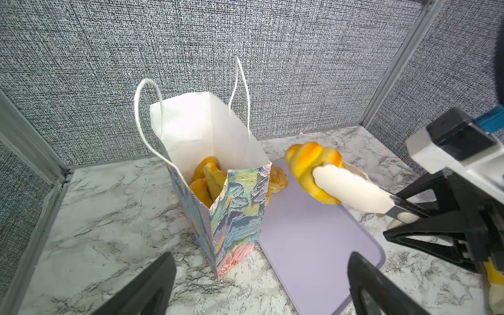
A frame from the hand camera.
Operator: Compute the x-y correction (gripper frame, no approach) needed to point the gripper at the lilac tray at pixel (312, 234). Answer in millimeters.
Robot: Aligning the claw with the lilac tray at pixel (312, 234) in the gripper's frame takes 139 millimeters to the right and 269 millimeters down.
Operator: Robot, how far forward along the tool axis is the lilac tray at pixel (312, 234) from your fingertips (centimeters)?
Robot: To be level with the lilac tray at pixel (312, 234), the gripper must still advance 26.0 centimeters.
